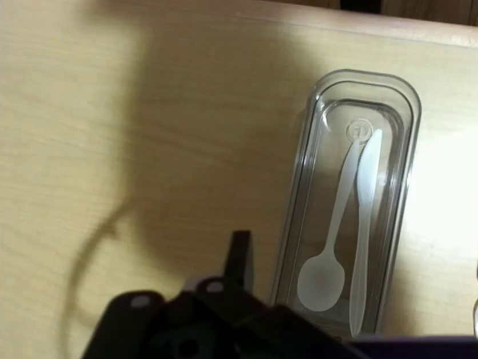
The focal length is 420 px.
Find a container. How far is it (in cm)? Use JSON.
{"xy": [317, 217], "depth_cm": 35.0}
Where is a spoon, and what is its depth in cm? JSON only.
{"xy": [320, 281], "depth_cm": 33.7}
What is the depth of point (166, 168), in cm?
37.5
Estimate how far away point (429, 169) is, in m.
0.34
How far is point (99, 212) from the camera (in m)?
0.38
